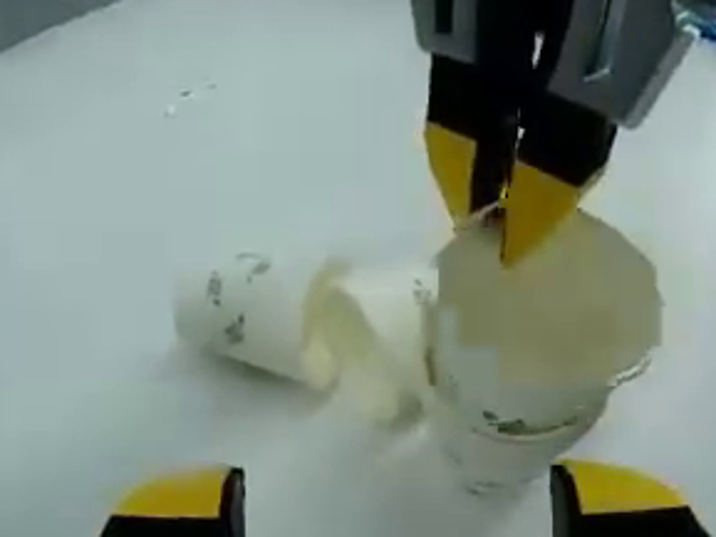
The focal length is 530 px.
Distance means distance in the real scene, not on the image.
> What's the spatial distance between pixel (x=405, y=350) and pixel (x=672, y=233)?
~252 mm
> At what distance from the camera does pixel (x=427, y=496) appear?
~237 mm
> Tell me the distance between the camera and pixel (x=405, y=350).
~237 mm
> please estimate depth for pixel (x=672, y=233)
~347 mm
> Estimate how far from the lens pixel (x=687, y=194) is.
~378 mm
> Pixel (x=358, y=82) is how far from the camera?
~537 mm
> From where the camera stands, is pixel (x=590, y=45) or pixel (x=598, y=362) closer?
pixel (x=590, y=45)
